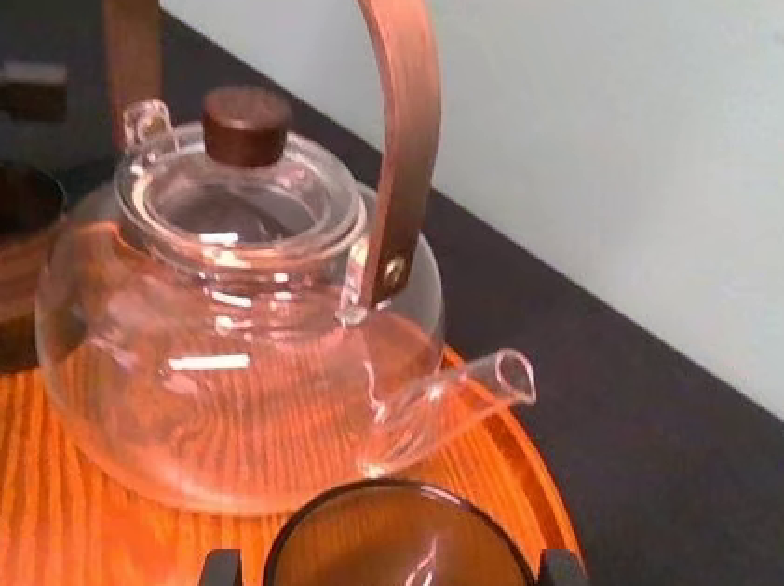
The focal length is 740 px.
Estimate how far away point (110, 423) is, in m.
0.229
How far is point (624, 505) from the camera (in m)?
0.286
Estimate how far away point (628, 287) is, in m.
0.390
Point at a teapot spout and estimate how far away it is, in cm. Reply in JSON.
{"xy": [449, 400], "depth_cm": 21.6}
